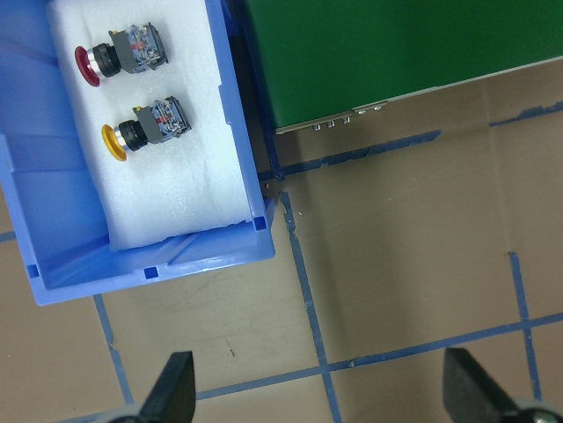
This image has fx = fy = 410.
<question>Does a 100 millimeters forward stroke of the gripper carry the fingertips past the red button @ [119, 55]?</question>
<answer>No</answer>
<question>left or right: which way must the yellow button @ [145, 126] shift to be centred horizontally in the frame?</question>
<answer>Right</answer>
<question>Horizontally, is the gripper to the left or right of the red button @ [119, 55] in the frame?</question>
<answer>Right</answer>
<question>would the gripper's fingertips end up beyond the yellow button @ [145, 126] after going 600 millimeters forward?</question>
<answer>Yes</answer>
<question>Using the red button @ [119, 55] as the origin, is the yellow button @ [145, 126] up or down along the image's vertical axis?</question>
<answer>Down</answer>
